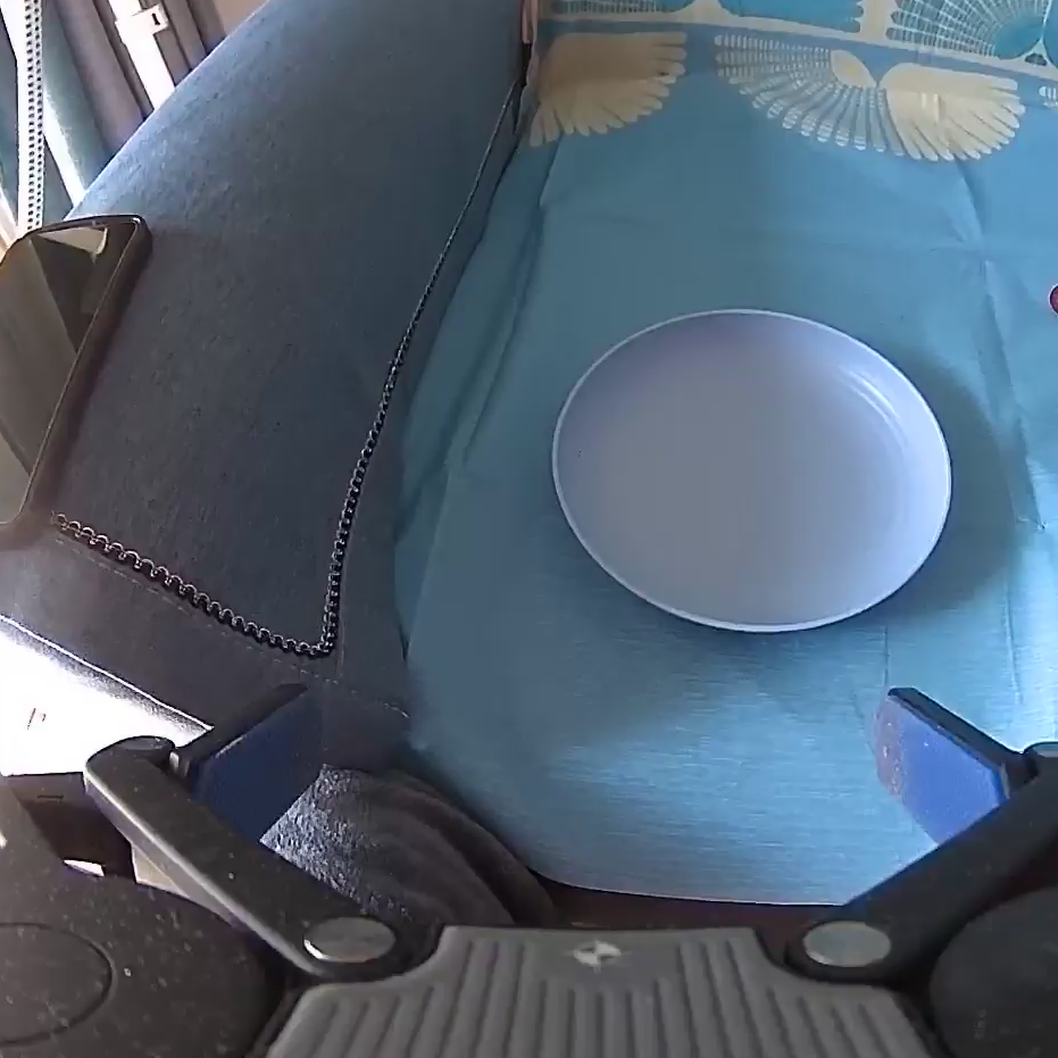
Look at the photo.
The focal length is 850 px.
- answer left or right: which way must the pale blue plate @ column 751, row 472 move to be horizontally centred in the image?
= left
- Is the pale blue plate @ column 751, row 472 slimmer than 10 cm?
= no
